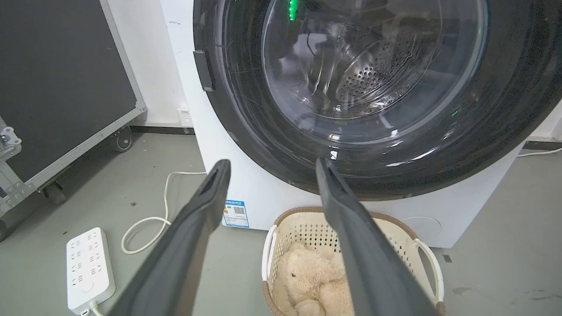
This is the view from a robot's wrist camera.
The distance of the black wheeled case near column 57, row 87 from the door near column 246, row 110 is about 0.812 metres.
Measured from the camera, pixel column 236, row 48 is 0.324 metres away.
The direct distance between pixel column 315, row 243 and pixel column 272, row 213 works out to 0.129 metres.
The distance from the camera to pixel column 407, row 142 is 0.351 metres.
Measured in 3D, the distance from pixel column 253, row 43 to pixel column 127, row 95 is 0.958 metres.
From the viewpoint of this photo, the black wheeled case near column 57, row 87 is 0.708 metres away.
